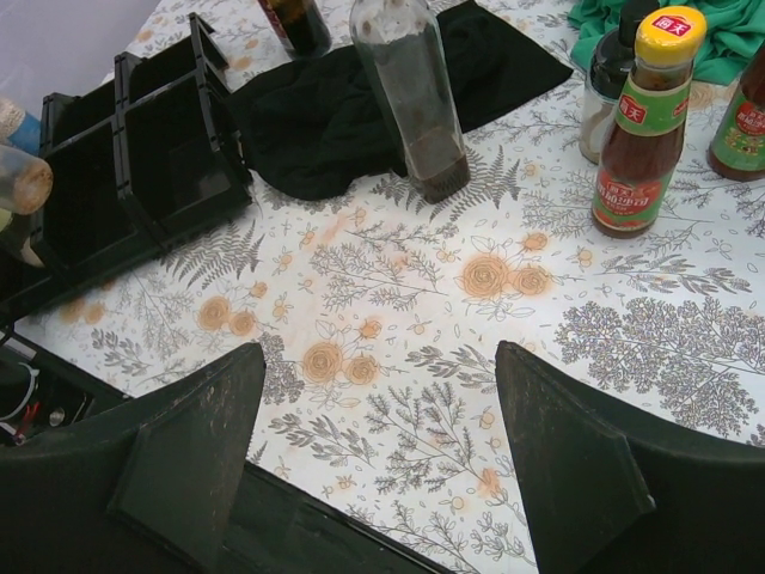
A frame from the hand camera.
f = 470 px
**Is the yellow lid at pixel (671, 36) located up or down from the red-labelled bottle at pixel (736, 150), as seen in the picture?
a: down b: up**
b

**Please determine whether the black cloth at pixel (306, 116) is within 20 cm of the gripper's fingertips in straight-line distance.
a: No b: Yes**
a

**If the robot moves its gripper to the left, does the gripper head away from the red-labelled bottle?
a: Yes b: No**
a

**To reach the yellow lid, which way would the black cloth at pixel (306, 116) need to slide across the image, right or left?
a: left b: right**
b

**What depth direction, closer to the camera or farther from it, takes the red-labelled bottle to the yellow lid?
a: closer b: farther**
a

